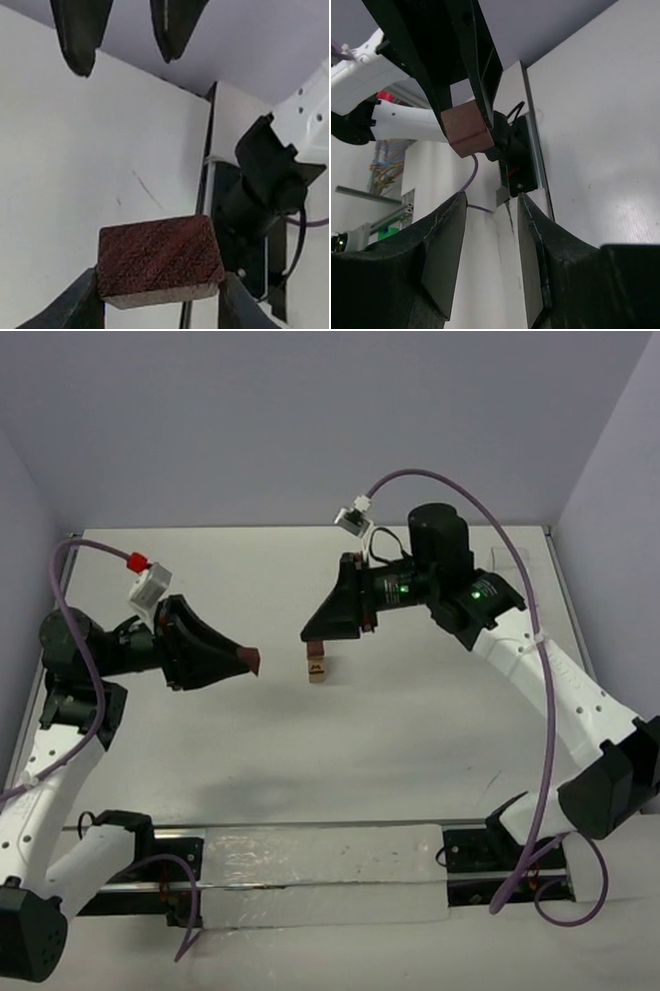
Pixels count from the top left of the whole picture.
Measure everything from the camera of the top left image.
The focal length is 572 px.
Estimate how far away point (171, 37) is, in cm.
17.6
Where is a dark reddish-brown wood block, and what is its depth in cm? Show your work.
Position in the image: (160, 261)
Opposite edges: (96, 271), (219, 254)
Apparent size = sqrt((219 - 96)^2 + (271 - 254)^2) = 124 px
True size ≈ 3.0 cm
Depth = focal length * true size / apparent size = 572 * 3.0 / 124 = 13.8 cm
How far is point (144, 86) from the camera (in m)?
0.81
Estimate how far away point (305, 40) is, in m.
0.82
